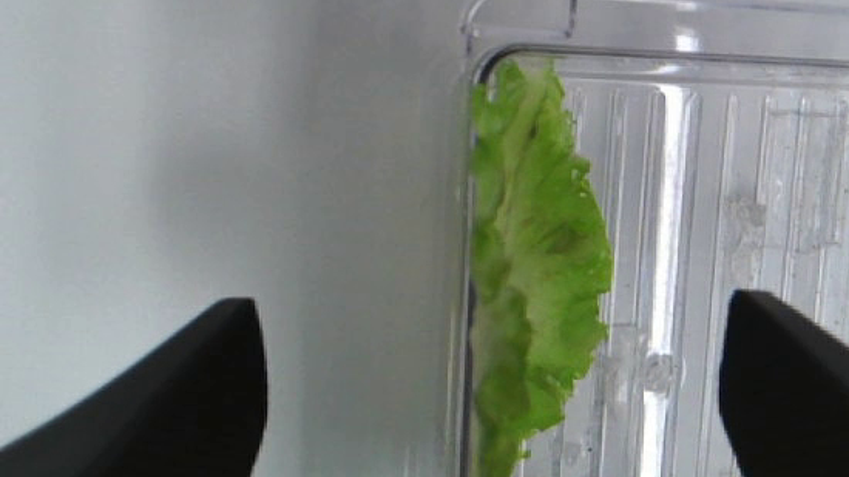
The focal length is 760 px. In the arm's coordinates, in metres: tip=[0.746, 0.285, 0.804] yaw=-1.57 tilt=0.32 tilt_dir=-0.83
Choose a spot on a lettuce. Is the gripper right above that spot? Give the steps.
Lettuce: pixel (541, 250)
Spot straight below the gripper: (490, 348)
Offset right in the picture ≈ 0.028 m
Offset up in the picture ≈ -0.002 m
Picture right, in the arm's axes = (cos(yaw), sin(yaw)) = (cos(-1.57), sin(-1.57)) = (0.001, -1.000)
Picture up, in the arm's axes = (-sin(yaw), cos(yaw)) = (1.000, 0.001)
Move = offset right × picture right + offset up × picture up = 0.028 × (0.001, -1.000) + (-0.002) × (1.000, 0.001) = (-0.002, -0.028) m
Goal = tip + move = (0.746, 0.285) + (-0.002, -0.028) = (0.744, 0.257) m
Distance to move = √((-0.002)² + (-0.028)²) = 0.028 m
Lined up (within 0.02 m)? 0.028 ≥ 0.02, so no
